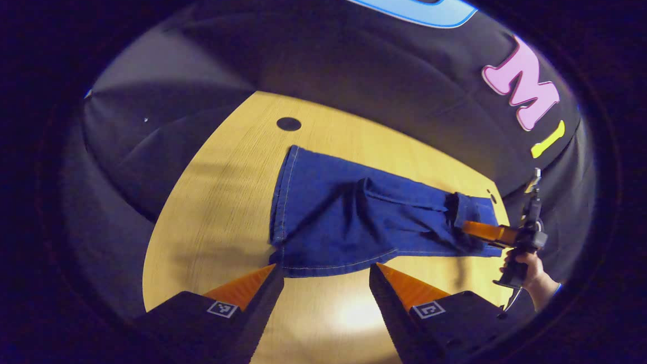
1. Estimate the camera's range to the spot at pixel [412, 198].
32.8 cm
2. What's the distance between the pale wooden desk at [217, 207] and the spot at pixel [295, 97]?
36.5 cm
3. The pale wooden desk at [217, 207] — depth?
21.7 cm
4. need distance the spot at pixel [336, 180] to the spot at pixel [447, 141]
42.7 cm
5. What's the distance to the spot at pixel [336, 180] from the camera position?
30.7 cm
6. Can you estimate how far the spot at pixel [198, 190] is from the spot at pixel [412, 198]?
38.2 cm
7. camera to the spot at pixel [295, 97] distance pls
42.2 cm
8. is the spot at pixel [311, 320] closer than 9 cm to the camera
no
